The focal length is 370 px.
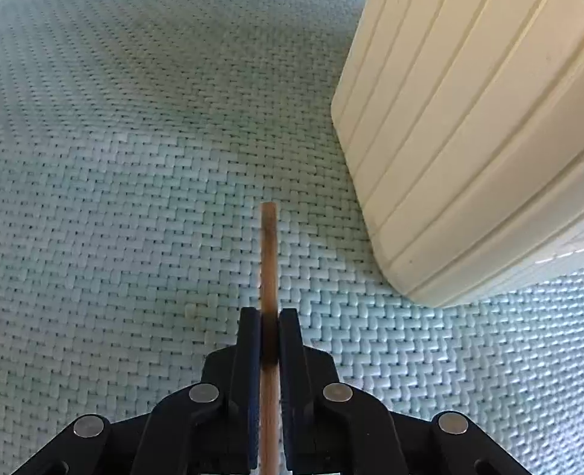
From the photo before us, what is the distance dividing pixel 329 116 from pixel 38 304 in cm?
15.6

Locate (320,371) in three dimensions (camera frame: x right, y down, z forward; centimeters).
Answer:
(0.8, 3.5, 9.3)

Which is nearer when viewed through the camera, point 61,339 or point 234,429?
point 234,429

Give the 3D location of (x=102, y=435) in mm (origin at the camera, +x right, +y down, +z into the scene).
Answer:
(-38, 41, 62)

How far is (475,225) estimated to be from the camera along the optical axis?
0.097 m

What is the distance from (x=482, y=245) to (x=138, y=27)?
0.220m

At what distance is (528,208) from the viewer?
0.080 meters

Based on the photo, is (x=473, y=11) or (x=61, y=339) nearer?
(x=473, y=11)

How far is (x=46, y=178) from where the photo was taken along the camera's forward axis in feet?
0.449

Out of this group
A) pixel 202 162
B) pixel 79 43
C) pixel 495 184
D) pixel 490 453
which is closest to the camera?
pixel 490 453

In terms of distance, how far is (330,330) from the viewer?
0.435 feet

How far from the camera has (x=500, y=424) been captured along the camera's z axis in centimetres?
12.5

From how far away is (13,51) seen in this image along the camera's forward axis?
0.169 m

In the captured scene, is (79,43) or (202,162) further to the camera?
(79,43)

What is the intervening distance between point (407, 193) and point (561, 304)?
119 millimetres

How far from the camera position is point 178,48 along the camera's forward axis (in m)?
0.185

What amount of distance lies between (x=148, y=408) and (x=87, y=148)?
0.375 feet

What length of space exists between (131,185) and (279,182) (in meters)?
0.062

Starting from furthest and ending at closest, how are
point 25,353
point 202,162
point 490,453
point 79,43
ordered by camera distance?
point 79,43, point 202,162, point 25,353, point 490,453

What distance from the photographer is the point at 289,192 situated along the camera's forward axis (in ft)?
0.510

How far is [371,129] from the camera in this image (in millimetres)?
138

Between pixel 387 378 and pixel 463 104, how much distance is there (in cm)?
9.6

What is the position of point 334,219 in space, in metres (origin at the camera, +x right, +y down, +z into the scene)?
(0.018, -0.008, 0.154)
